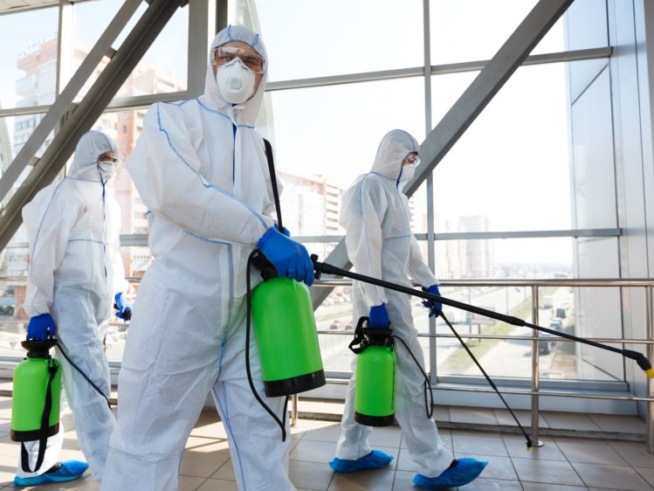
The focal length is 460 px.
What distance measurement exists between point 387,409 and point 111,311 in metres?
1.26

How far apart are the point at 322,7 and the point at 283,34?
346mm

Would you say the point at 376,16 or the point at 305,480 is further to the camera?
the point at 376,16

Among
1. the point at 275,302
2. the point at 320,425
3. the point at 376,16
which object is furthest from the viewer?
the point at 376,16

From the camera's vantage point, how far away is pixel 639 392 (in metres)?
2.59

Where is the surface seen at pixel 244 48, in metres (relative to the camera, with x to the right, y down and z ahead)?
(-0.21, -0.49, 1.16)

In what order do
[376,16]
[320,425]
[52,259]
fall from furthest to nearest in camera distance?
[376,16] → [320,425] → [52,259]

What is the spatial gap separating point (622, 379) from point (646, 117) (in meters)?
1.52

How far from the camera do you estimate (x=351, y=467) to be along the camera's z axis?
1988 mm

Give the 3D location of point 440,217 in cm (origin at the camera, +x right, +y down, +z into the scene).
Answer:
(75, -19, 308)

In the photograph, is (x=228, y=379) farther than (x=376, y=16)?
No

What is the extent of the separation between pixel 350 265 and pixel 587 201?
157cm

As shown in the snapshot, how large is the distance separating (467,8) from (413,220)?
4.90ft

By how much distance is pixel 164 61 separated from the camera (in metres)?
3.54

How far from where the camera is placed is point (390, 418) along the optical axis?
1.78m

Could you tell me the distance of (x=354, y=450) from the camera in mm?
1994

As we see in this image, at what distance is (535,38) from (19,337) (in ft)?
14.5

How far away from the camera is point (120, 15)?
293 cm

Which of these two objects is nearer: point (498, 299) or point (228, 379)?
point (228, 379)

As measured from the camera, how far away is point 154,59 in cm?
355

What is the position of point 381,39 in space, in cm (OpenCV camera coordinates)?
(38, -143, 323)

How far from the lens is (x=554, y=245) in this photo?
293 cm

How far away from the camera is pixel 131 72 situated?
3.32 metres
